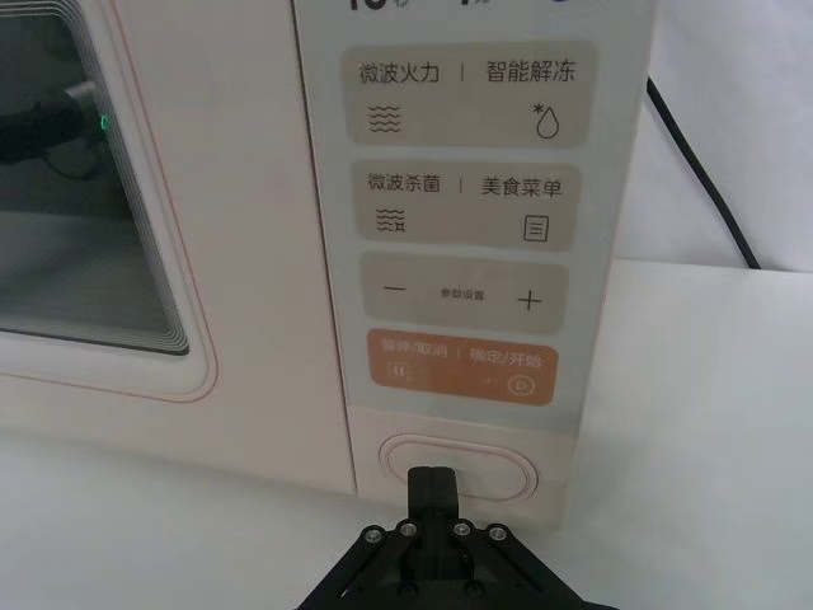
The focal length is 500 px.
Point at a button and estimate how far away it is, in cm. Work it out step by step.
Position in the image: (492, 473)
Edge pixels: (380, 455), (537, 481)
Size in the image = √((537 - 380)² + (481 - 455)²) = 159 px
Actual size ≈ 5.8 cm
Depth = focal length × actual size / size in the image = 500 × 5.8 / 159 = 18.2 cm
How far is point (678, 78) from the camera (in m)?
0.340
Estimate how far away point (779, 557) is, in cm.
19.0
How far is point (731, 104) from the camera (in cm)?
33.7
